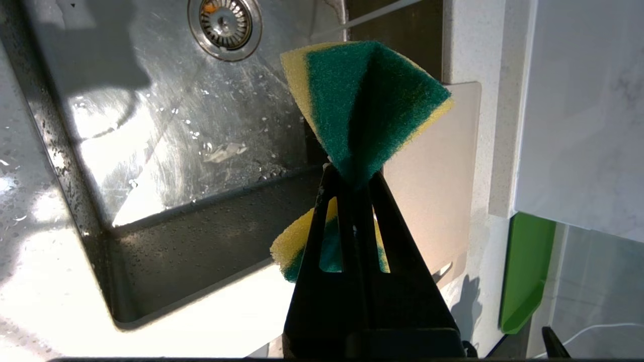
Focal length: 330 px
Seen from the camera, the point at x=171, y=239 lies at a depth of 43.5 cm.
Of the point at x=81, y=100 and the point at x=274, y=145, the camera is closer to the point at x=81, y=100.
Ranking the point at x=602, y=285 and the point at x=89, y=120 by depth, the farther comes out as the point at x=602, y=285.
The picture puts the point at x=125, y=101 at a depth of 43.2 cm.
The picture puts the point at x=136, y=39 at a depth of 42.7 cm.
